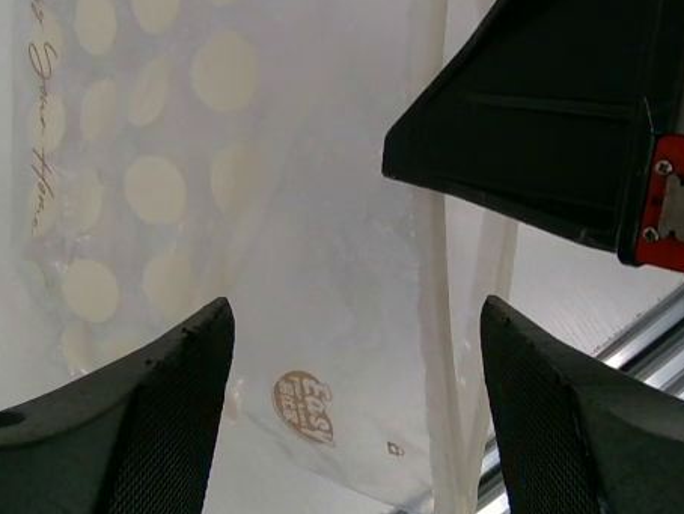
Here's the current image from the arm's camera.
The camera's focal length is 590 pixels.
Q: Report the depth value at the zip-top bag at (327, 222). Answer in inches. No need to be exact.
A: It's 13 in away.
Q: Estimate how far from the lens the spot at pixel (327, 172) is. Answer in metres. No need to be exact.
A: Looks like 0.33 m.
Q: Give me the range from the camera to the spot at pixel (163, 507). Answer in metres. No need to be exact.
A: The depth is 0.10 m.
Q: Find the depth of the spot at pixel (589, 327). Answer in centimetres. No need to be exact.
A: 34 cm or so.
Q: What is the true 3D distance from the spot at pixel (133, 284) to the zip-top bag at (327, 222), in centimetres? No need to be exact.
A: I get 11 cm.
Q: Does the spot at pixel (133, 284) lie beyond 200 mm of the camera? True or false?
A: true
